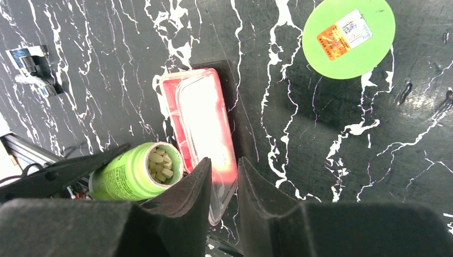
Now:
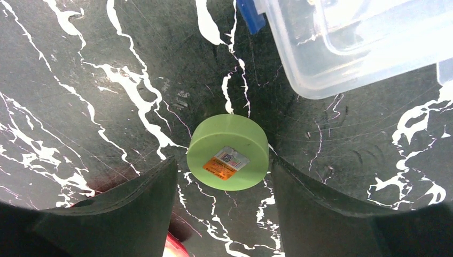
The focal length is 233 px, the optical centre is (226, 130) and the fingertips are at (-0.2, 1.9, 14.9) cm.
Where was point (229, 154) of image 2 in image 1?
[353, 22]
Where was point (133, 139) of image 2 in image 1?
[257, 10]
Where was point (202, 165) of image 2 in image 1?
[317, 34]
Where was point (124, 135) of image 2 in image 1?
[251, 4]
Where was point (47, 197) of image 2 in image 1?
[151, 67]
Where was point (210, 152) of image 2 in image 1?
[334, 17]
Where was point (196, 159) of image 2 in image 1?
[315, 24]
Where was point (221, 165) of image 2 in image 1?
[337, 37]
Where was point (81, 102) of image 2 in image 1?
out of view
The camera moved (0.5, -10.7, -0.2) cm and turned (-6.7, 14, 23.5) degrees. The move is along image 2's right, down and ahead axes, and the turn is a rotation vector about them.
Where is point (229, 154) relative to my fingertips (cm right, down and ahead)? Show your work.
Same point in image 1: (353, 22)
Lens distortion: small
With the camera's turn undone = (353, 22) rotated by (6.7, -14, -23.5) degrees = (238, -34)
Disparity in y = -34 - 154 = -188 px
Pixels from centre = -34 - 130 = -164 px
Depth = (focal length * move down - pixels from centre * move ahead) / disparity = (233 * (-10.7) - (-164) * (-0.2)) / (-188) = (-2493.1 - 32.8) / (-188) = -2525.9 / (-188) = 13.4 cm
Right of the camera = (x - centre x) * depth / focal length = (229 - 226) * 13.4 / 233 = 0.2 cm
Down from the camera = (y - centre y) * depth / focal length = (154 - 130) * 13.4 / 233 = 1.4 cm
From the fingertips = (right, down, depth) - fingertips = (0.2, 1.4, 13.4) - (-0.2, 1.9, 14.9) = (0.4, -0.5, -1.5) cm
If I closed now, would that point be between the fingertips? maybe
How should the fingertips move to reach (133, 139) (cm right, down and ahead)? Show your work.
Same point in image 1: (257, 10)
Lens distortion: small
With the camera's turn undone = (257, 10) rotated by (6.7, -14, -23.5) degrees = (140, -20)
Disparity in y = -20 - 139 = -159 px
Pixels from centre = -20 - 130 = -150 px
Depth = (focal length * move down - pixels from centre * move ahead) / disparity = (233 * (-10.7) - (-150) * (-0.2)) / (-159) = (-2493.1 - 30) / (-159) = -2523.1 / (-159) = 15.9 cm
Right of the camera = (x - centre x) * depth / focal length = (133 - 226) * 15.9 / 233 = -6.3 cm
Down from the camera = (y - centre y) * depth / focal length = (139 - 130) * 15.9 / 233 = 0.6 cm
From the fingertips = (right, down, depth) - fingertips = (-6.3, 0.6, 15.9) - (-0.2, 1.9, 14.9) = (-6.1, -1.3, 1.0) cm
If I closed now, would that point be between the fingertips? no
